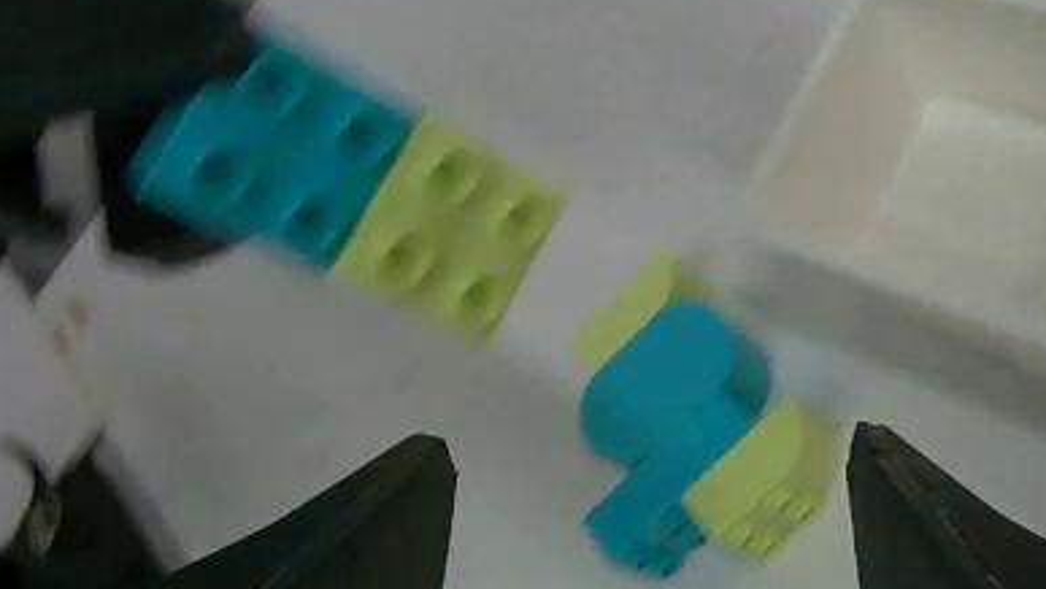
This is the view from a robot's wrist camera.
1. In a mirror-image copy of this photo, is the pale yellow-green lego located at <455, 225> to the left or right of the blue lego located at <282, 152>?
Left
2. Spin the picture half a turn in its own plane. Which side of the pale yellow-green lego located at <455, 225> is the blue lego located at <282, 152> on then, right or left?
Right
